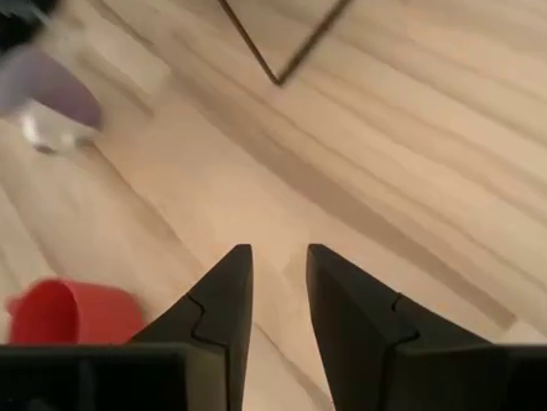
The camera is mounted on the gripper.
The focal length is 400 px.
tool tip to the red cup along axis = 22.5 cm
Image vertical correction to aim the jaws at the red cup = down
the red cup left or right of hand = left
